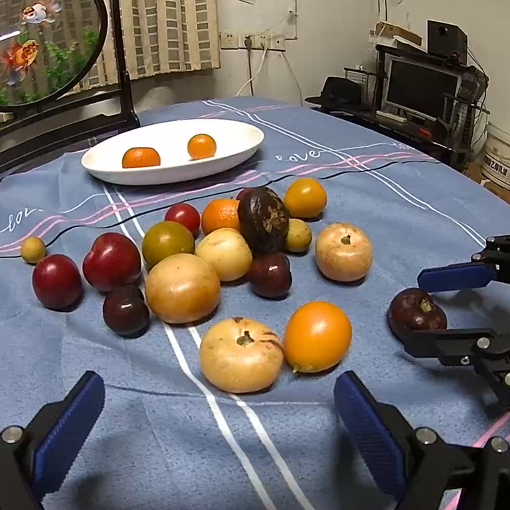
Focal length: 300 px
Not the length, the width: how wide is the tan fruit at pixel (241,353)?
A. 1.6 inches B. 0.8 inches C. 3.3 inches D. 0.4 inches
A
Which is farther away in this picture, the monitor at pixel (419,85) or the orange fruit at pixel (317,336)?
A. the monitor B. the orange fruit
A
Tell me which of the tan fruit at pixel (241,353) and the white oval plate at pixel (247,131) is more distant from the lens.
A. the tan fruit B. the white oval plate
B
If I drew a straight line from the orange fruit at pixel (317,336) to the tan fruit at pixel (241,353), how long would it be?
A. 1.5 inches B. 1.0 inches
A
